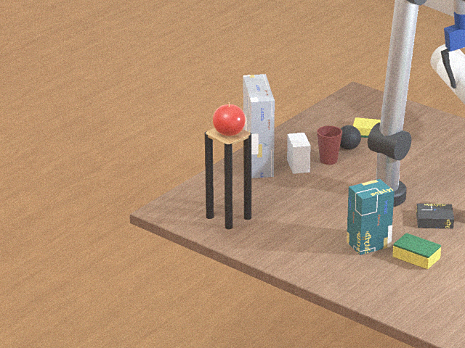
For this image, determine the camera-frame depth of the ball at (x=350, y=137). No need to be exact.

13 feet

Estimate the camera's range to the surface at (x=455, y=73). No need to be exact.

13 feet

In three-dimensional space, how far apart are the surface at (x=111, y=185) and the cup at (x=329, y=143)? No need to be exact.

6 feet

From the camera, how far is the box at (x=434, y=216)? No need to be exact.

12 feet

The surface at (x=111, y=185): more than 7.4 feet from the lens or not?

yes

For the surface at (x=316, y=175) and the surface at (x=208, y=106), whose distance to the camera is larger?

the surface at (x=208, y=106)

